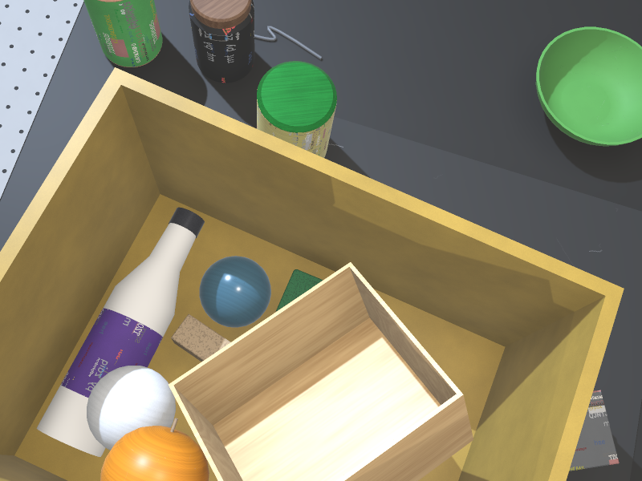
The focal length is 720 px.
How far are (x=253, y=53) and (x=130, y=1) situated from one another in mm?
144

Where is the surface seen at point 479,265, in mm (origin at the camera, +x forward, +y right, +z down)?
(549, 121, 19)

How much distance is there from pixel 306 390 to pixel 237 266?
0.13m

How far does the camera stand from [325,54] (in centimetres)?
80.1

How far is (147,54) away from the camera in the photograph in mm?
760

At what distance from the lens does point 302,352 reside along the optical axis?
1.968ft

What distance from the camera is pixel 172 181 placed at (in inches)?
26.59

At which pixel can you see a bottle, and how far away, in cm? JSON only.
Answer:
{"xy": [123, 332], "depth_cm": 62.4}

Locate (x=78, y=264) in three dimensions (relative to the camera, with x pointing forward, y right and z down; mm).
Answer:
(593, -201, 20)

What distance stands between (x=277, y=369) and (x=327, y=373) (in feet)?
0.14

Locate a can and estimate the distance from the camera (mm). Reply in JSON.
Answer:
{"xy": [297, 105], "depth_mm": 653}

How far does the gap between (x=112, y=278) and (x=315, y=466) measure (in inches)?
11.03

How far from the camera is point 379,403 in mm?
573

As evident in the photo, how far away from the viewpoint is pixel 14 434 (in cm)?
62.0

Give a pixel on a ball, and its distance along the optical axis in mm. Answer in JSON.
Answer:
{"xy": [235, 291], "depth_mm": 637}

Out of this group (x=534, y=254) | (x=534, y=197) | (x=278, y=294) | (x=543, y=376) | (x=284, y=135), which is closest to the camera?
(x=534, y=254)

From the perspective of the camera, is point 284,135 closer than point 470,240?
No

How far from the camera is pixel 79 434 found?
59.7 cm

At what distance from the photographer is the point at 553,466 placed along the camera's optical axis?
46.4cm

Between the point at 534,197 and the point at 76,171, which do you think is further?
the point at 534,197
